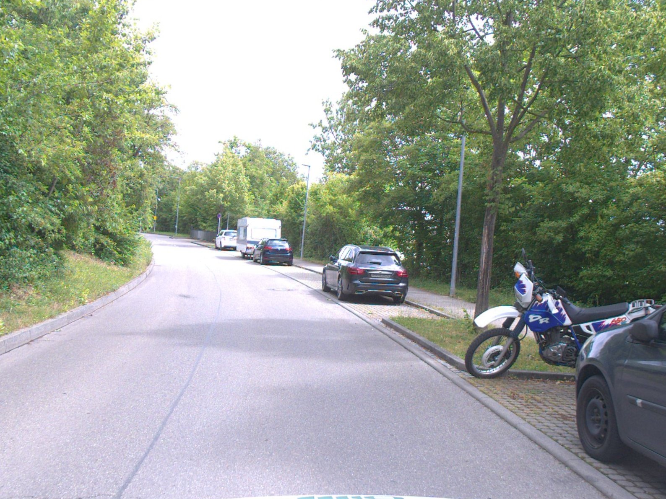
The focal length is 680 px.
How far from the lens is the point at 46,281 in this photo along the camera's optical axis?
13685 mm

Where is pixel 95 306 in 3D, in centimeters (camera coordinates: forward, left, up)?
(1390, 492, -112)

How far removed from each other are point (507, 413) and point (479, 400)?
1.57 feet

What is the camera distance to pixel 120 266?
23304mm

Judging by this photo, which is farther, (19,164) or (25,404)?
(19,164)

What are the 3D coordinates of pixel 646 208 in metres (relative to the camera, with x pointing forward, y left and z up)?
(15.00, -6.85, 0.85)

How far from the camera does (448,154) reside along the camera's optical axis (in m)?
24.9

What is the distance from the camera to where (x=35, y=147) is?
10242 mm

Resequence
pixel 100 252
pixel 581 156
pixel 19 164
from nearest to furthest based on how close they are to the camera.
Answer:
pixel 581 156, pixel 19 164, pixel 100 252

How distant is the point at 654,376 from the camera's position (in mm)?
4358

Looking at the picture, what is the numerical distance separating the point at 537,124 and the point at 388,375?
599 centimetres

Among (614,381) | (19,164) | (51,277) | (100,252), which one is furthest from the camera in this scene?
(100,252)

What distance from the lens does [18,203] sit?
10352 millimetres

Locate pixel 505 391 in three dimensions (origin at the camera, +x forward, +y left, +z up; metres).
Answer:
(7.30, -1.84, -1.45)

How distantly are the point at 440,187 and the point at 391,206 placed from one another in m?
2.93

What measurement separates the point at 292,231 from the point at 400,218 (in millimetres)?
24723

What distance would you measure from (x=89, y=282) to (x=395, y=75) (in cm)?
981

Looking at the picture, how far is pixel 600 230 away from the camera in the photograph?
16.3m

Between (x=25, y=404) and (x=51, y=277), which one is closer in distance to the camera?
(x=25, y=404)

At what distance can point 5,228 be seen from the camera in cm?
1002

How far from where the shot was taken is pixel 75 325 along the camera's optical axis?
1192cm

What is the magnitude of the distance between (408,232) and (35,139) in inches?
839

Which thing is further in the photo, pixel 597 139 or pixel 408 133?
pixel 408 133
